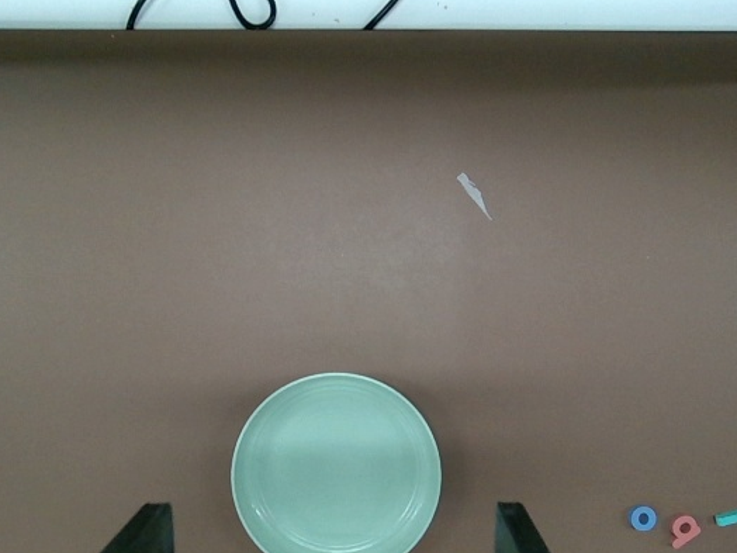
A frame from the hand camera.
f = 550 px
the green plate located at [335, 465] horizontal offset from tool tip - Left by 24 millimeters
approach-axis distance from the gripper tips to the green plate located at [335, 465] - 364 millimeters
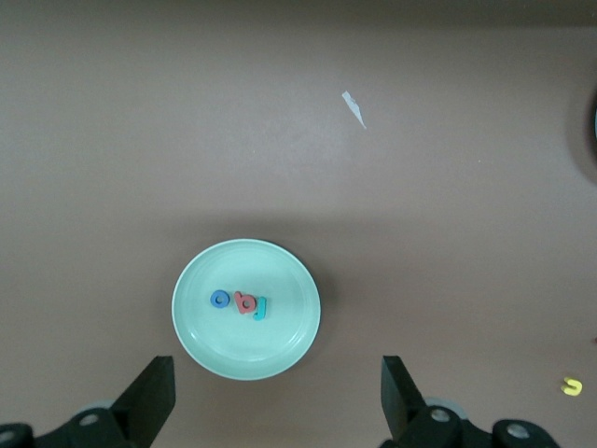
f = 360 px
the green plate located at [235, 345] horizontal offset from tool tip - Left by 84 millimeters
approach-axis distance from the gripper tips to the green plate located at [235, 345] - 339 millimeters
